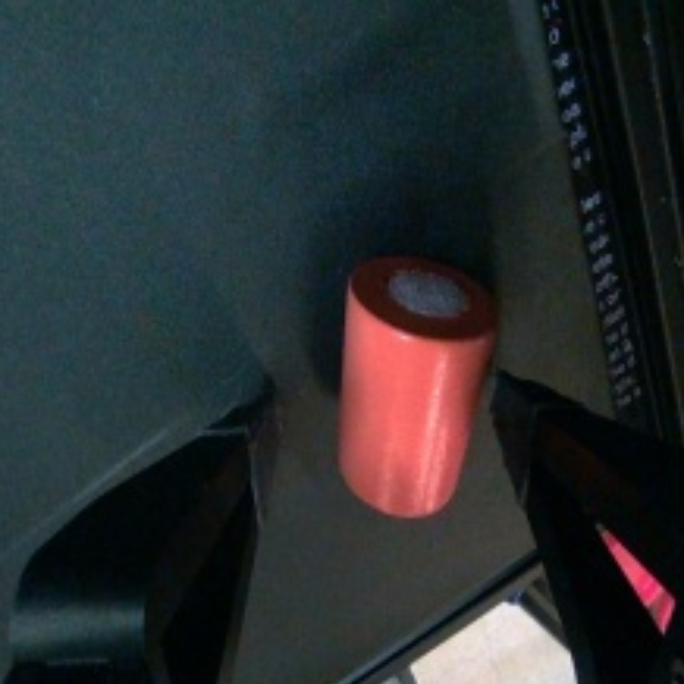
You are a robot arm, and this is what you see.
farther from viewpoint the spot at (607, 663) vs the spot at (142, 560) ... the spot at (607, 663)
the spot at (616, 647) distance to camera ... 3.9 inches
more remote of the spot at (42, 679) and the spot at (632, 641) ... the spot at (632, 641)
